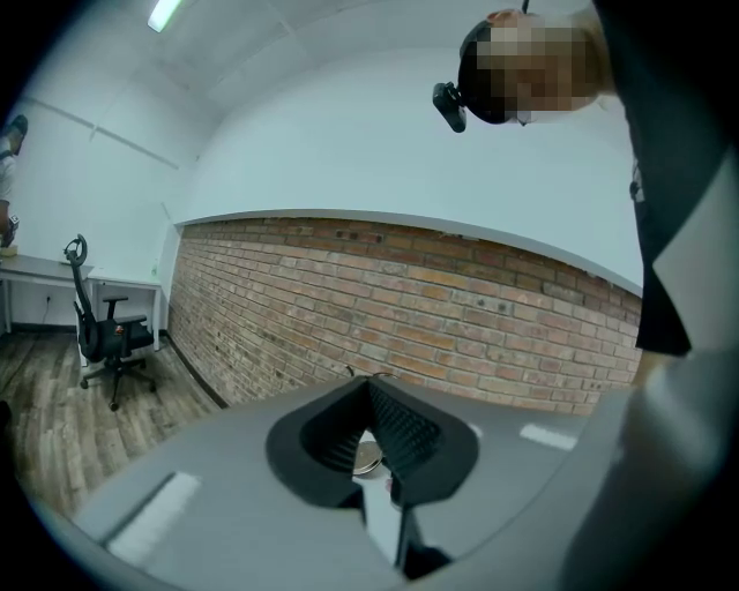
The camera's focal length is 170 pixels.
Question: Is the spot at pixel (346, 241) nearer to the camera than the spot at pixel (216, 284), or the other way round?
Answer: spot at pixel (346, 241)

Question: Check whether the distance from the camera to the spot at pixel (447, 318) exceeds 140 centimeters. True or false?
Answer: False

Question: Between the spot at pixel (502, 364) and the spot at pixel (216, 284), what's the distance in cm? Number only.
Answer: 169.9

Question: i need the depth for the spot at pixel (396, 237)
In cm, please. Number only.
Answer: 68.3

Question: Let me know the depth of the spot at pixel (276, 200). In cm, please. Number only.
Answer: 71.7

